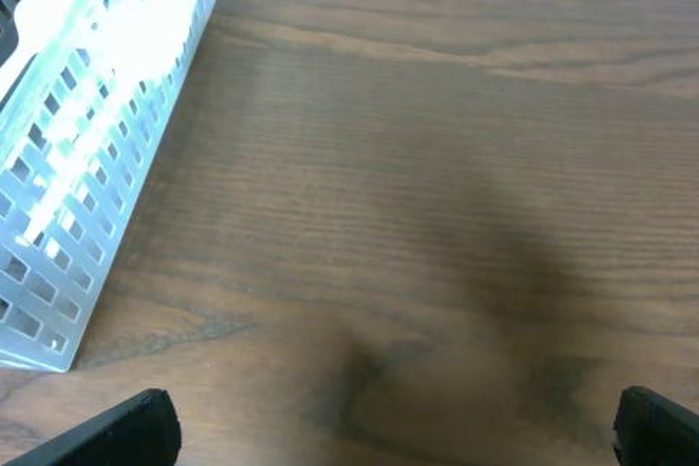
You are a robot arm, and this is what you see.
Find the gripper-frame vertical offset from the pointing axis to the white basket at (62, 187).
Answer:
Shift 0.024 m up.
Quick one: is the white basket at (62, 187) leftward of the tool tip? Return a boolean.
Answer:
True
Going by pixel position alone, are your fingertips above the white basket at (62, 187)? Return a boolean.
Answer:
False.
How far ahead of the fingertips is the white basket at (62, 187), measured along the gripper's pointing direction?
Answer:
Roughly 0.091 m ahead of the tips.
